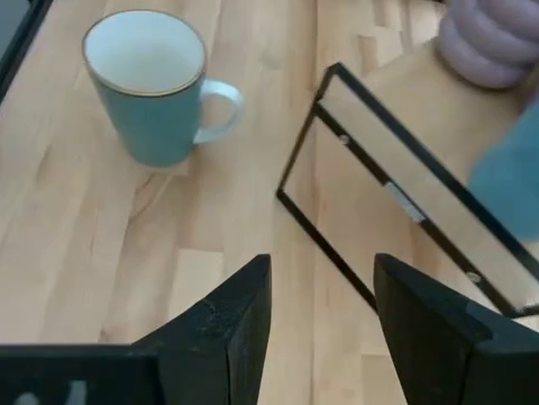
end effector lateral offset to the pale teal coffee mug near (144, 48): left: 13.2 cm
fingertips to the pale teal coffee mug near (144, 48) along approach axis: 22.4 cm
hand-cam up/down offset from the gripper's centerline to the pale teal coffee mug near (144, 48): up: 7.1 cm
